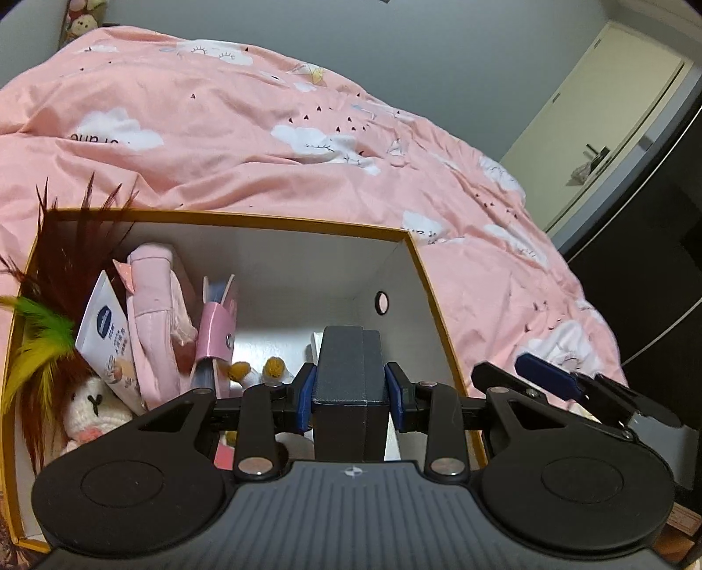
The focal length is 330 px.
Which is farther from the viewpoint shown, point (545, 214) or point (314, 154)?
point (545, 214)

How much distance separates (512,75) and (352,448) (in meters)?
2.635

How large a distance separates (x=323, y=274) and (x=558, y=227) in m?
2.177

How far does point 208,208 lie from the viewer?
35.6cm

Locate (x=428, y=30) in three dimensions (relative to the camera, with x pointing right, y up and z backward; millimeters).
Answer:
(473, 1662, -1533)

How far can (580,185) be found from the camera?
1725 mm

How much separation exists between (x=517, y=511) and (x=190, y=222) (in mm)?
235

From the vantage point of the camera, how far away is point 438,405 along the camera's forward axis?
0.293 ft

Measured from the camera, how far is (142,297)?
18.4cm

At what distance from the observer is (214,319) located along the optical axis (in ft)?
0.687

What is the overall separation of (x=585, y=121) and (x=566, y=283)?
6.234ft

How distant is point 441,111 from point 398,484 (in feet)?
8.083

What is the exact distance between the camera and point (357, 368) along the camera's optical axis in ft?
0.447

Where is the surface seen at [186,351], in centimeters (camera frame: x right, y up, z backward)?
(-10.9, -3.8, -19.2)

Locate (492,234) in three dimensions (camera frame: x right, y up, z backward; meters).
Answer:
(0.327, 0.138, -0.716)

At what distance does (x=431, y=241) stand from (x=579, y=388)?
1.308 feet

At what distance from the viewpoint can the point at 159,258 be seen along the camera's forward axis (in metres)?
0.200

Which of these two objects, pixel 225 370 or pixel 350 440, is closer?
pixel 350 440

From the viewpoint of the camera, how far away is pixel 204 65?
562mm

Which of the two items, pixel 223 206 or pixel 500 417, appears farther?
pixel 223 206

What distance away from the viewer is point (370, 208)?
1.698ft

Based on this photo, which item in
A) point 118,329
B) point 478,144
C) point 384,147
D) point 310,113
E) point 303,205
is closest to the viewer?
point 118,329

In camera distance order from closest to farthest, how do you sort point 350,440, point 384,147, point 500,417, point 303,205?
point 500,417
point 350,440
point 303,205
point 384,147
